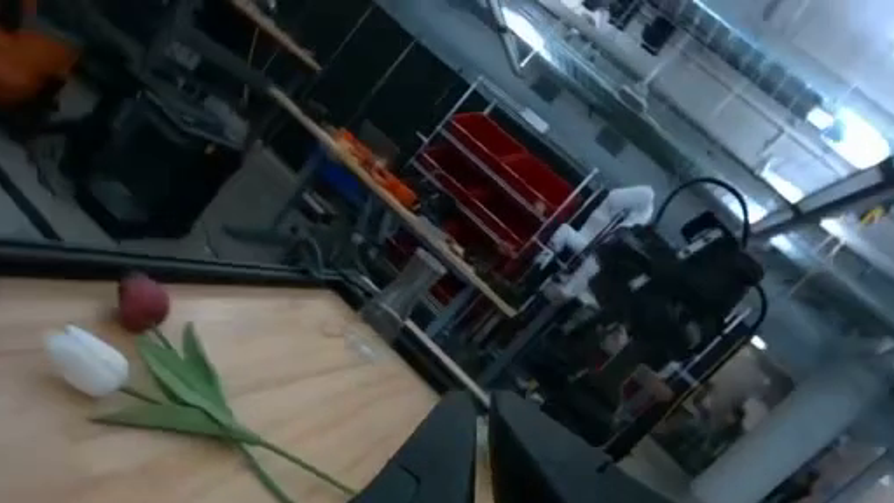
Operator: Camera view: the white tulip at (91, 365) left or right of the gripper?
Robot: left
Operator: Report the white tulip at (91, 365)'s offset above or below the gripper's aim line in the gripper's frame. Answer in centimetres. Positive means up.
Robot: -7.7
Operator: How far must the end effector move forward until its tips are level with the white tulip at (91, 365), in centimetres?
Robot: 19.2
